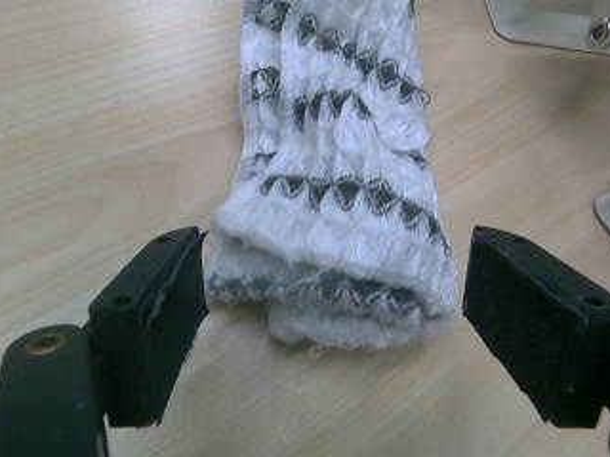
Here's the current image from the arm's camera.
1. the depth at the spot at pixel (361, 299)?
12 cm
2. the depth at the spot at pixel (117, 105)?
17 cm
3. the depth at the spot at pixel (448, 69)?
22 cm
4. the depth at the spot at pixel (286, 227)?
12 cm
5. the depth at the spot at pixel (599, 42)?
17 cm
